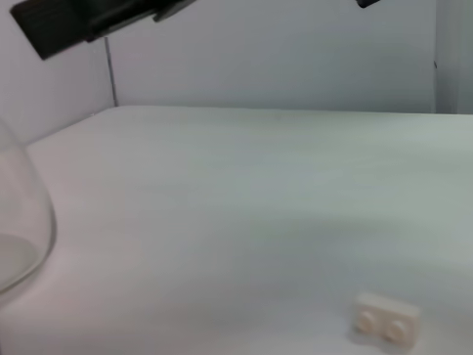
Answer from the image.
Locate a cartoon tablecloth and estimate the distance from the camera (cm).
can't see any cartoon tablecloth
Locate a white block and estimate the distance from the camera (cm).
(387,317), 28cm
